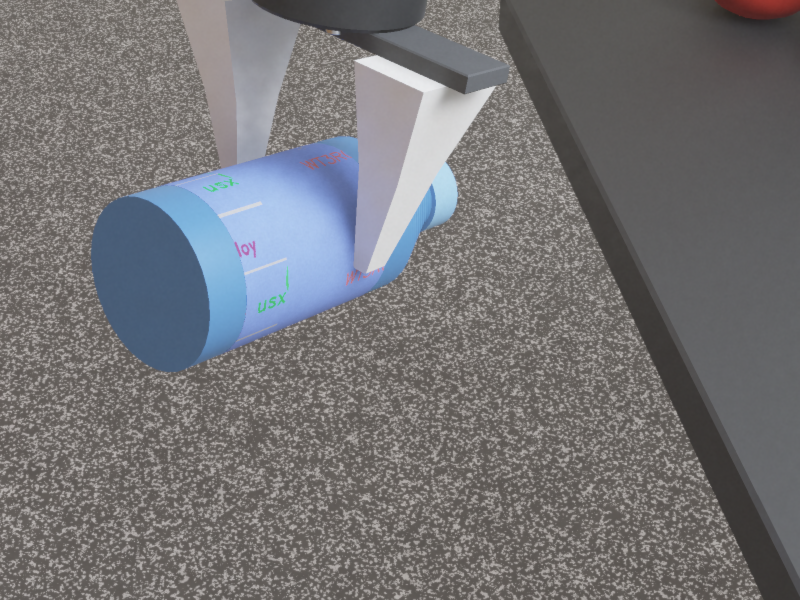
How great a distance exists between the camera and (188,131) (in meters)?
2.555

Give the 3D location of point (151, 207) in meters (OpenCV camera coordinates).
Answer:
(-0.075, -0.028, 0.387)

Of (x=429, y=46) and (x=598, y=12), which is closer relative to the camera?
(x=429, y=46)

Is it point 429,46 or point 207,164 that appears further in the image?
point 207,164

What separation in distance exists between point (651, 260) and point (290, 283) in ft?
0.782

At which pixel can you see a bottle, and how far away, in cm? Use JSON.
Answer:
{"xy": [242, 252], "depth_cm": 39.2}

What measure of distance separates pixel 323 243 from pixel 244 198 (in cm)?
3.1

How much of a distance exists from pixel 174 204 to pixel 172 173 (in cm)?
208.2

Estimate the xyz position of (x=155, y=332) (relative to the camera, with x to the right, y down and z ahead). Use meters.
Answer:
(-0.077, 0.010, 0.404)

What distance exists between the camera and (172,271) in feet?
1.278

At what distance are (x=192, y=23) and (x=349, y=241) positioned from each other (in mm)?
90

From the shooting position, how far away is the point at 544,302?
212.7 cm

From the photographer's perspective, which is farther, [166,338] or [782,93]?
[782,93]

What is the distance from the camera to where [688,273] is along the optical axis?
0.584 m

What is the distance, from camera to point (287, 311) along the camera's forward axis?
1.359 ft

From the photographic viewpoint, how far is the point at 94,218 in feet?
7.549

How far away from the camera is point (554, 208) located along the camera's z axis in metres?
2.356

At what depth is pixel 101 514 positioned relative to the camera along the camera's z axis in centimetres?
173.1
